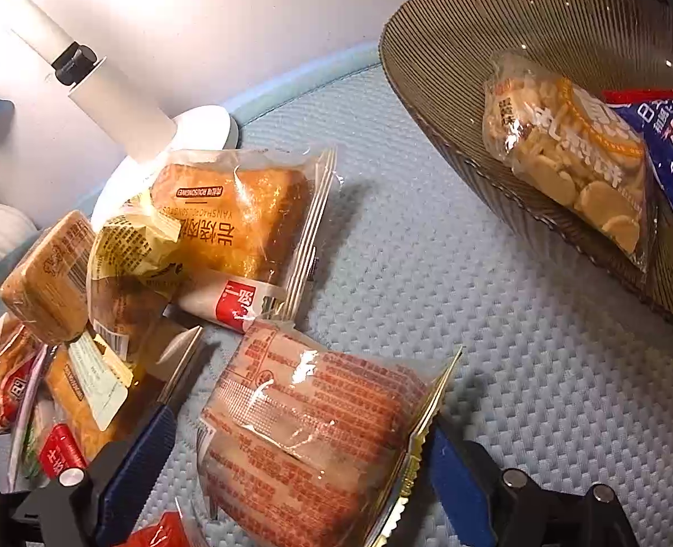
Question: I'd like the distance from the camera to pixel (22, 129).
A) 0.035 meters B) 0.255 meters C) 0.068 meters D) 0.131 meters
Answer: B

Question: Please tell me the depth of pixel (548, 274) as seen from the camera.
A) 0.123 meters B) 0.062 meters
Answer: A

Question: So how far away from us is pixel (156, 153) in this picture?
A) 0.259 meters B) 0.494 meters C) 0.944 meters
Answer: A

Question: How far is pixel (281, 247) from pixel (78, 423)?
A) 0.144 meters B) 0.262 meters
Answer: A

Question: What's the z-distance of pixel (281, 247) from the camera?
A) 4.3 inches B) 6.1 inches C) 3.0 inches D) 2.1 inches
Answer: B

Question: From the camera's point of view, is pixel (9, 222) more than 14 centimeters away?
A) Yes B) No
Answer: A

